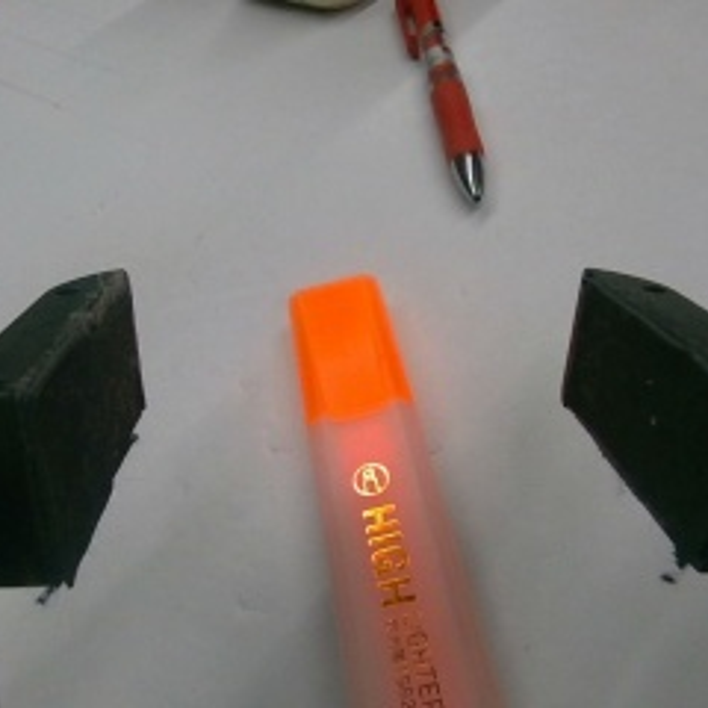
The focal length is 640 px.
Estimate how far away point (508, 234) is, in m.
0.175
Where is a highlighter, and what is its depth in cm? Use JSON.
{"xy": [405, 612], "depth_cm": 10.8}
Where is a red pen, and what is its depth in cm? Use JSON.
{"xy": [443, 95], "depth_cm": 20.3}
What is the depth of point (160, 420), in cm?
16.2
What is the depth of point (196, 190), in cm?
21.8
